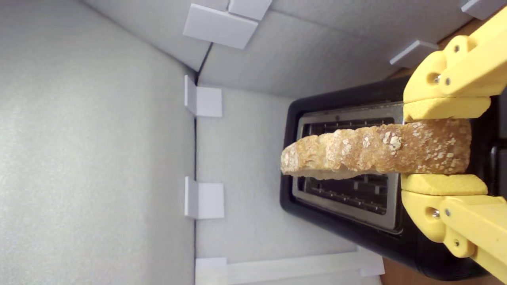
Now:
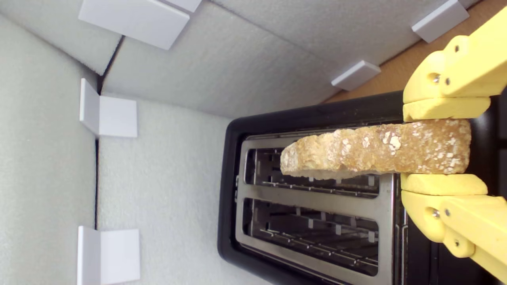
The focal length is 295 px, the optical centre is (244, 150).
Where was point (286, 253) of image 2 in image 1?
[328, 202]
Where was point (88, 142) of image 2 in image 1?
[190, 121]
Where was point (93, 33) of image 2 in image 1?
[191, 43]
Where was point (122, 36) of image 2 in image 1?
[211, 43]
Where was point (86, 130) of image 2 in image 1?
[188, 112]
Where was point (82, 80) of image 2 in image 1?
[185, 76]
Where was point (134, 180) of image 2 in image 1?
[220, 148]
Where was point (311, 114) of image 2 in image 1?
[351, 95]
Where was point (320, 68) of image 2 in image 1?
[376, 50]
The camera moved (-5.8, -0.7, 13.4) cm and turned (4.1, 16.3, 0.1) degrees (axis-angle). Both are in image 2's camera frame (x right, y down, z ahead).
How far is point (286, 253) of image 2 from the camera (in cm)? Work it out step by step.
In image 1: (328, 202)
Lens distortion: small
Corrected for the turn = (328, 202) rotated by (-4.1, -16.3, -0.1) degrees = (243, 222)
Disparity in x = 243 - 286 = -43 px
Pixels from centre = 243 - 244 = -1 px
Depth = (focal length * move right - pixels from centre * move ahead) / disparity = (295 * (-5.8) - (-1) * 13.4) / (-43) = (-1711 - (-13.4)) / (-43) = -1697.6 / (-43) = 39.5 cm
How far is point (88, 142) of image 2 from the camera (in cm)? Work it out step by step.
In image 1: (190, 121)
Lens distortion: small
Corrected for the turn = (190, 121) rotated by (-4.1, -16.3, -0.1) degrees = (96, 141)
Disparity in x = 96 - 88 = 8 px, too small to triangulate
Depth ~ 48.2 cm
